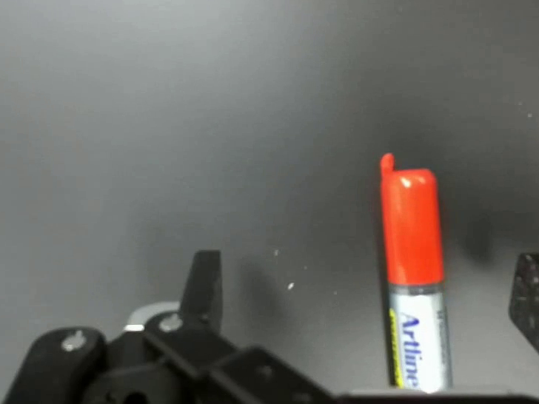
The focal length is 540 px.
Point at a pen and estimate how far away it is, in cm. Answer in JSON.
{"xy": [418, 345], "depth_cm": 17.8}
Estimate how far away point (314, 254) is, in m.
0.196
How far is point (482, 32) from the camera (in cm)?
18.4
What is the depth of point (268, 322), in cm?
20.0
